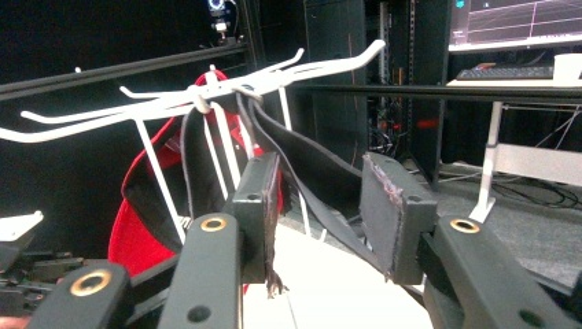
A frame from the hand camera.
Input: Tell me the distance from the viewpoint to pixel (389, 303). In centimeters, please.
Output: about 48.3 cm
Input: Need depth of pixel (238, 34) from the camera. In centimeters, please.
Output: about 144.1 cm
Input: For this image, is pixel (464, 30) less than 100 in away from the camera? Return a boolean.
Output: true
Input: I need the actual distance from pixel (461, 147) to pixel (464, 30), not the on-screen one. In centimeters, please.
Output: about 89.7 cm
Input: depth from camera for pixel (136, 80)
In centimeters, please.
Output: about 116.3 cm
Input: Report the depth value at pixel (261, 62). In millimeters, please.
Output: about 1481 mm
